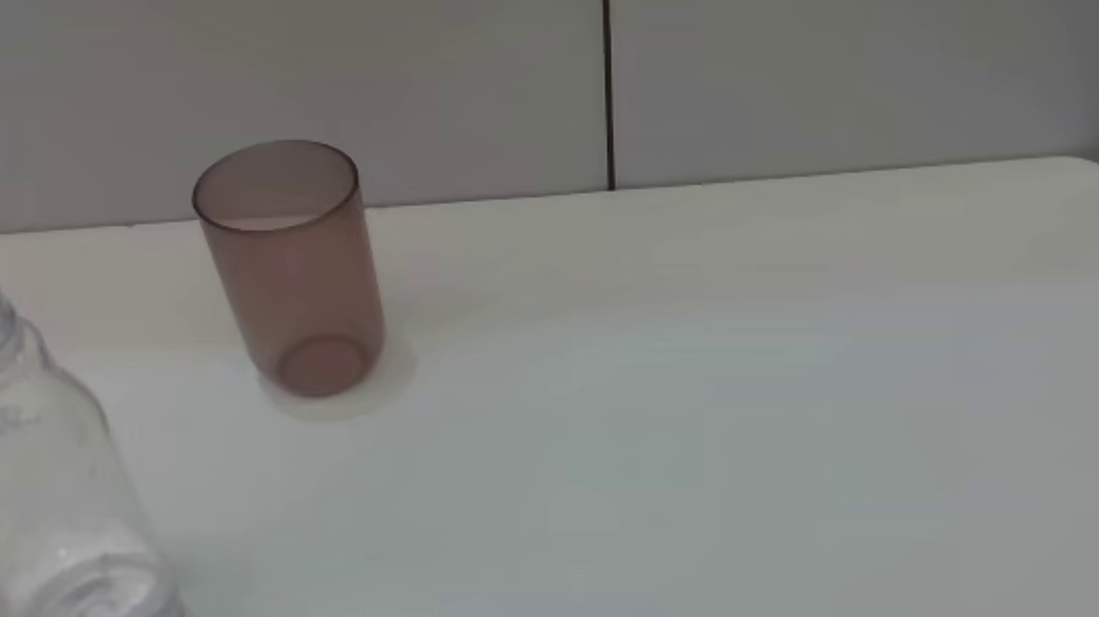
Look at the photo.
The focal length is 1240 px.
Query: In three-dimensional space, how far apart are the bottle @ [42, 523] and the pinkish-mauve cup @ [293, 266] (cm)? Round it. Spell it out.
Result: Eighteen centimetres
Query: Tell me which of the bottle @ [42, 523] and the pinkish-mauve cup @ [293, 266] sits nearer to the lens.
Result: The bottle
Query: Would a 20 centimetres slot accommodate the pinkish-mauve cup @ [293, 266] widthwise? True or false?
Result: True
